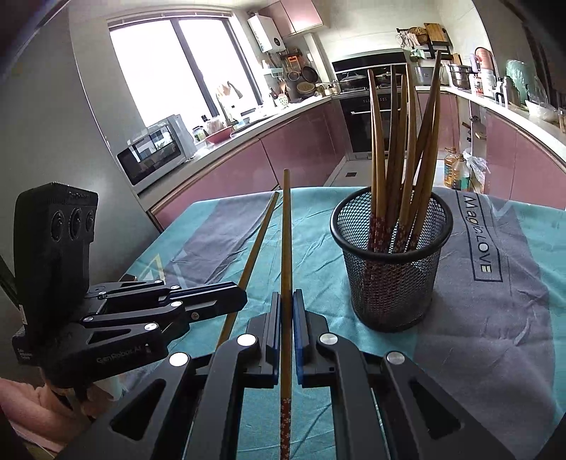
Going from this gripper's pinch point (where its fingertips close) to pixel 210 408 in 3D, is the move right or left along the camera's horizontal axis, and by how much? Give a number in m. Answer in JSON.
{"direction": "left", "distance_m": 0.022}

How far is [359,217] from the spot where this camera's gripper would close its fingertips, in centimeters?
9.5

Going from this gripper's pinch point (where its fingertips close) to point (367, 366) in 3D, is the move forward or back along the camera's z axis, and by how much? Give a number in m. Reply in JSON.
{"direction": "back", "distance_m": 0.061}

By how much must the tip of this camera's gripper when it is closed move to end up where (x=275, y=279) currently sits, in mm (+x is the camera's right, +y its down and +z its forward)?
(-12, 5, 134)

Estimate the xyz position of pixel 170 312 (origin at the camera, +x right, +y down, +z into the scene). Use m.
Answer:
(-0.064, 0.038, 0.106)

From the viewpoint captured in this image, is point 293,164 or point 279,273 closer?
point 279,273

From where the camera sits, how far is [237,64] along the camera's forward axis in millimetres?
1662

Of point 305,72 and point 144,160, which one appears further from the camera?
point 305,72

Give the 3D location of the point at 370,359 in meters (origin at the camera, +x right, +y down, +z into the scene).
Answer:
(0.033, 0.044, 0.071)

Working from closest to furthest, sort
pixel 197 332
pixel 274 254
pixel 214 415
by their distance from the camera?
pixel 214 415, pixel 197 332, pixel 274 254

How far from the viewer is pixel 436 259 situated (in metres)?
0.118

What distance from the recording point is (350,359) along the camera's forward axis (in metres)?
0.066

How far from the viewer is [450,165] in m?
1.221

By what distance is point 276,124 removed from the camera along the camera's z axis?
120.3cm

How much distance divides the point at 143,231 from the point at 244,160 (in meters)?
0.623

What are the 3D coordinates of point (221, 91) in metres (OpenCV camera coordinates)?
(-0.456, -1.104, 1.233)

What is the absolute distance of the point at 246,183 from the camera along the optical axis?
104.0 centimetres

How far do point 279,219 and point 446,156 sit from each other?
1.711 m

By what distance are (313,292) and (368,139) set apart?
2304 mm

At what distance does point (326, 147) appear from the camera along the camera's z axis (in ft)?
6.092

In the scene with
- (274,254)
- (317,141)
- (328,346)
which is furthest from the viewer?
(317,141)

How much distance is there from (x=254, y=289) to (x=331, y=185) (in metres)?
1.872

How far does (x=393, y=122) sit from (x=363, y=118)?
2.221 meters

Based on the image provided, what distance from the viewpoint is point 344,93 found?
1798 millimetres

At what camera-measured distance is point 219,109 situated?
5.060ft

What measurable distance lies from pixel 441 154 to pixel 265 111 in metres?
1.854

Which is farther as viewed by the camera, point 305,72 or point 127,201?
point 305,72
